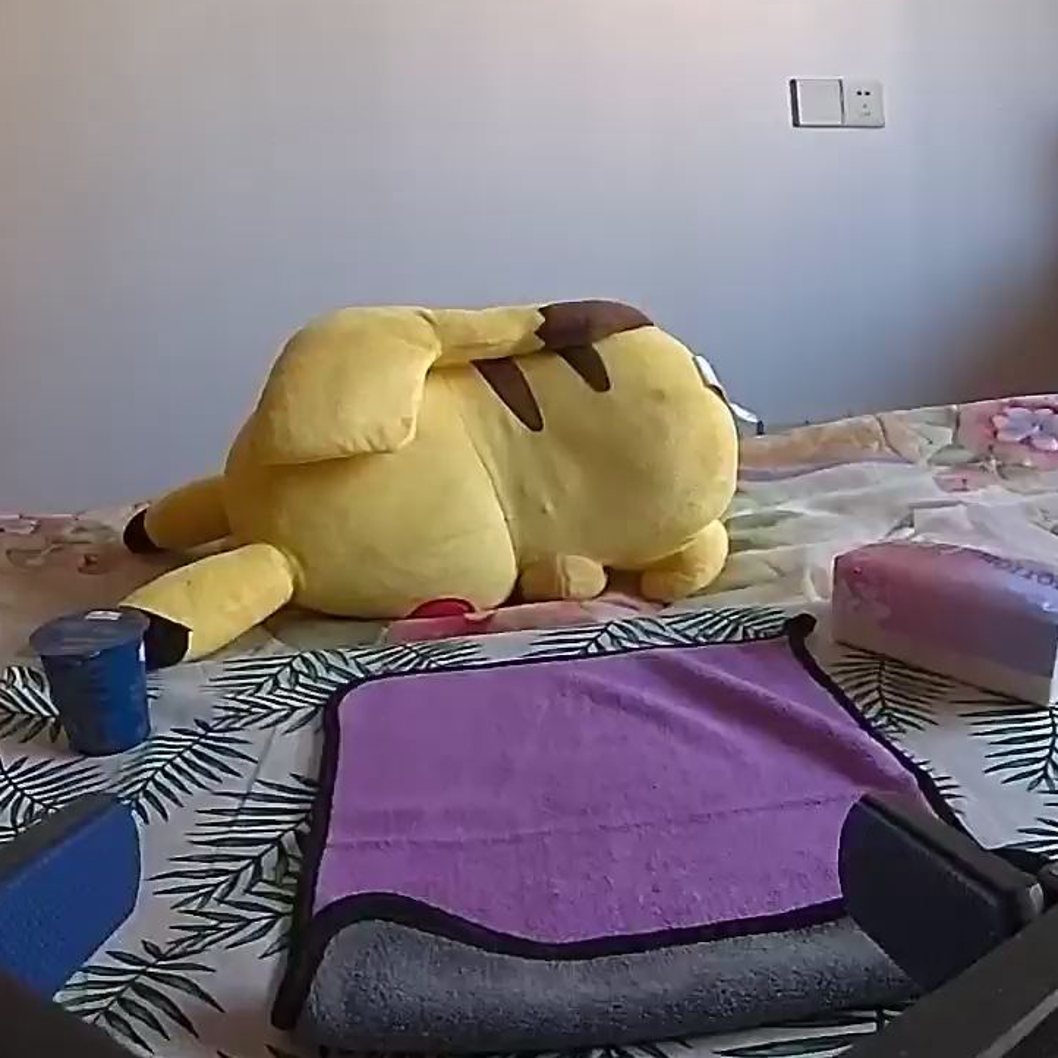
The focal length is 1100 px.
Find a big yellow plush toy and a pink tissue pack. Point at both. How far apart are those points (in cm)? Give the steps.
Big yellow plush toy: at (409, 457), depth ≈ 76.6 cm
Pink tissue pack: at (979, 617), depth ≈ 57.3 cm
Difference in the image plane ≈ 34.8 cm
Depth difference = 76.6 - 57.3 = 19.3 cm
Total distance = √(difference in the image plane² + depth difference²) = √(34.8² + 19.3²) = 39.8 cm
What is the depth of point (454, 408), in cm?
79.6
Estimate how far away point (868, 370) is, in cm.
187.1
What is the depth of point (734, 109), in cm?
171.3
